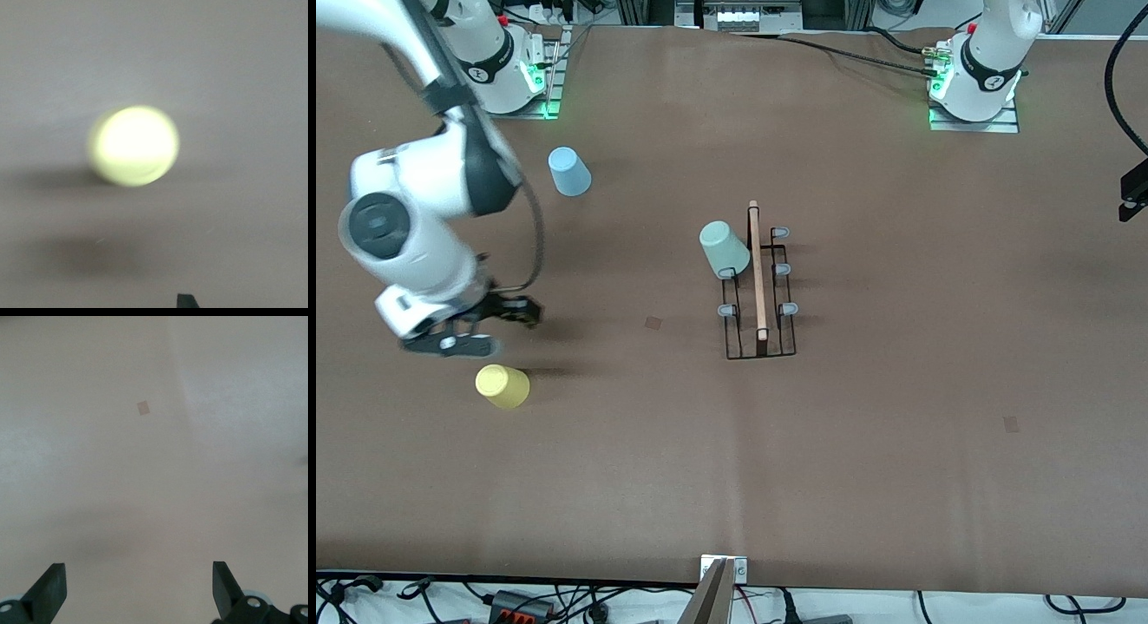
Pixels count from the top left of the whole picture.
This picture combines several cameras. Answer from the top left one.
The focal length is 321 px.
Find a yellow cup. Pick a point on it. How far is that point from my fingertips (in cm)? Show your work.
Where the fingertips would meet: at (86, 300), depth ~ 16.4 cm
Yellow cup: at (134, 146), depth ~ 22.9 cm
Forward = object depth - fingertip depth = 22.9 - 16.4 = 6.5 cm
Right of the fingertips ~ 3.0 cm
Down from the fingertips ~ -8.7 cm
Distance = sqrt(forward**2 + right**2 + down**2) = sqrt(6.5**2 + 3.0**2 + (-8.7)**2) = 11.3 cm
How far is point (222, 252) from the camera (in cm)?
33.0
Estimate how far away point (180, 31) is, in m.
0.300
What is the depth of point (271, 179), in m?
0.321
